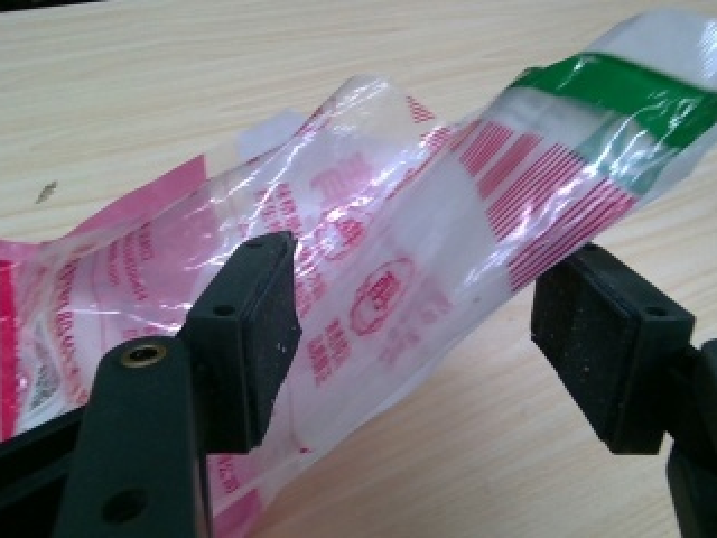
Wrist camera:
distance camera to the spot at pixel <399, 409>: 17.1 centimetres
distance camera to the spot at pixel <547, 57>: 32.9 centimetres
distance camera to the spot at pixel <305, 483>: 15.5 centimetres
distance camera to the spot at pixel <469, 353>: 18.4 centimetres
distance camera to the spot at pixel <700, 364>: 6.6 centimetres
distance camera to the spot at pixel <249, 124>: 27.6 centimetres
